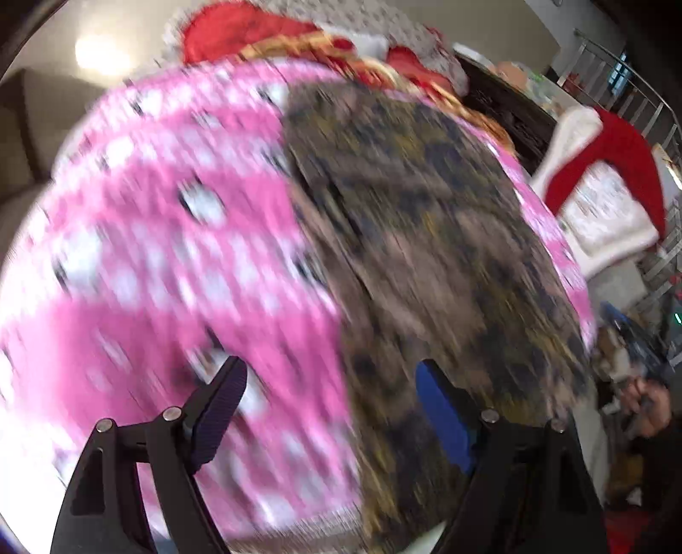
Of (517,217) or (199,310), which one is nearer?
(199,310)

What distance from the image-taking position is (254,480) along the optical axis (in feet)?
0.352

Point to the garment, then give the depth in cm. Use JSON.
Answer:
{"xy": [426, 238], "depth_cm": 24.1}

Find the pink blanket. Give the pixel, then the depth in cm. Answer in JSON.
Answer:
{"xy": [171, 256], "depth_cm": 15.3}

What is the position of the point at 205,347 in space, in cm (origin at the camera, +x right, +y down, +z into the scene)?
(-7.2, 3.3, 13.7)

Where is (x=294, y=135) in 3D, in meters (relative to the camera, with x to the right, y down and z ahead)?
(-0.040, -0.176, 0.256)

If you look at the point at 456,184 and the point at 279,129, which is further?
the point at 456,184

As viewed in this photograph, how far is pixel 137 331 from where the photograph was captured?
0.119 metres

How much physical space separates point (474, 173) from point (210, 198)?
385mm

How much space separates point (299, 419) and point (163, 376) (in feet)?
0.266

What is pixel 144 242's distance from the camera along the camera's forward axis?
0.480 feet

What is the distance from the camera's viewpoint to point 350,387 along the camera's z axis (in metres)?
0.158

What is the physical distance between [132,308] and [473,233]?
33.3cm

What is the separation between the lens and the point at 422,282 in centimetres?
21.5

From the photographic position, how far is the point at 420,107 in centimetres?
36.2

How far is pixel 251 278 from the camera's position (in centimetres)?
17.1

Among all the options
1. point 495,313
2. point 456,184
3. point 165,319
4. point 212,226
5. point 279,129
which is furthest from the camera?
point 456,184

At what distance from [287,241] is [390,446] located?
16.5cm

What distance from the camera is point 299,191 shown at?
0.227 meters
